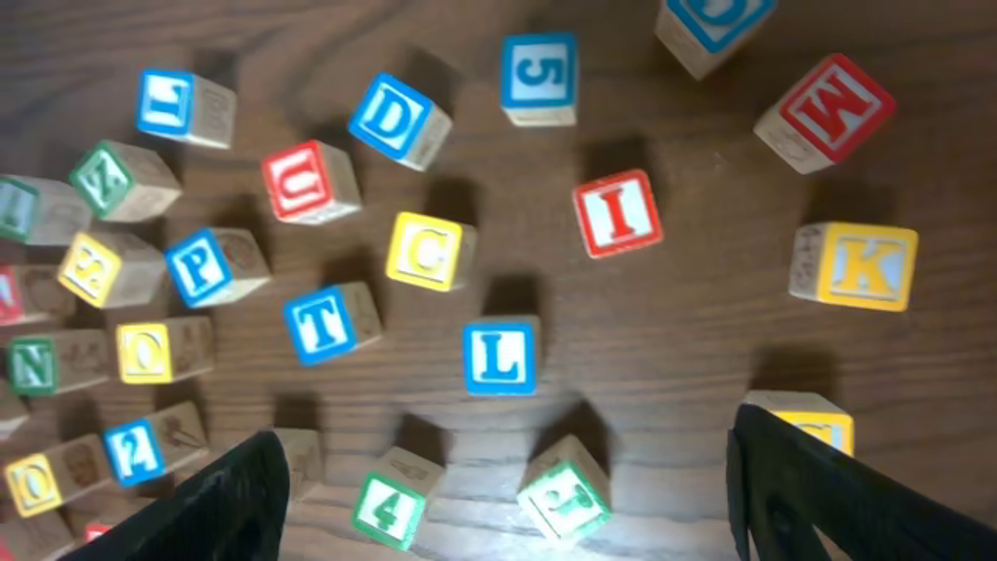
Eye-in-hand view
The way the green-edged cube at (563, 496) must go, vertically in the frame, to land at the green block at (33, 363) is up.
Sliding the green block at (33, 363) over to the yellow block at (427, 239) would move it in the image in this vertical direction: up.
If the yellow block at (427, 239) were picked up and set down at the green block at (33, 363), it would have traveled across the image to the left.
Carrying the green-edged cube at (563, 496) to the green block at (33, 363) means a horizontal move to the left in the frame.
